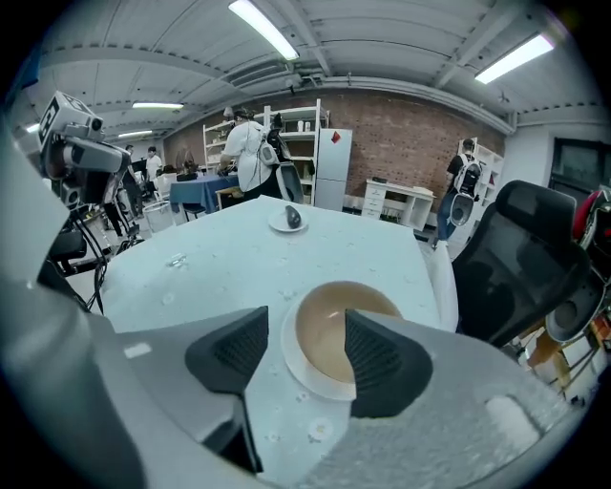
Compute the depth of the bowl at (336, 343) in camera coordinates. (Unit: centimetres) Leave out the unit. 14.9
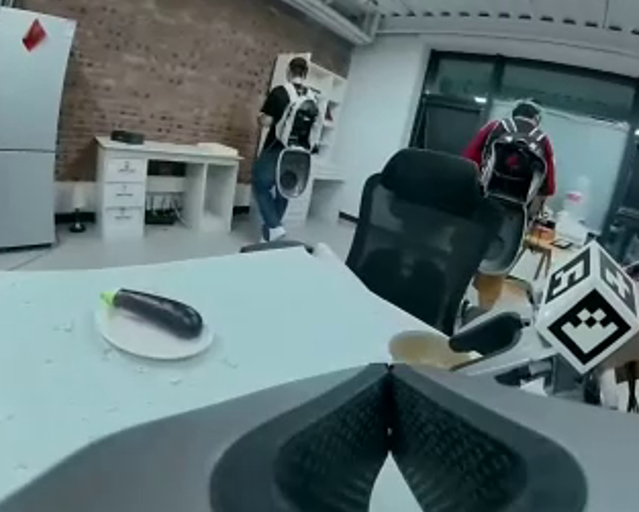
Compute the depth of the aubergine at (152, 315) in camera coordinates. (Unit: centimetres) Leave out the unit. 41.5
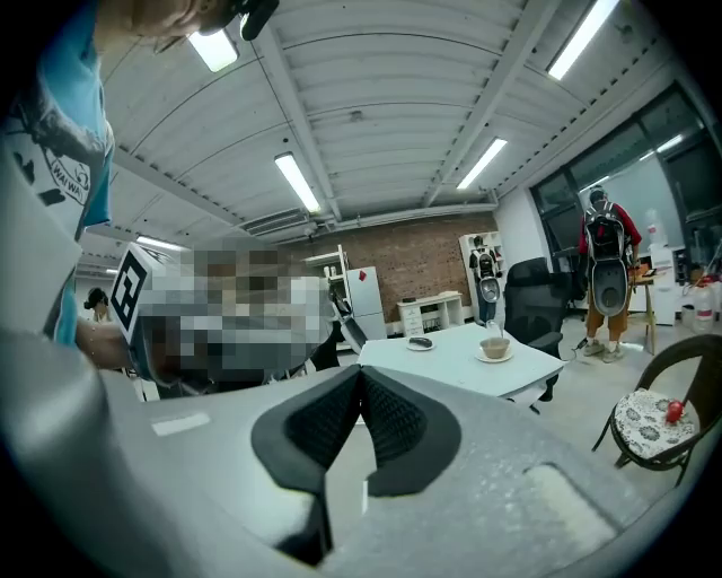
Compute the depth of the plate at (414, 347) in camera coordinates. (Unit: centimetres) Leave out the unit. 81.6
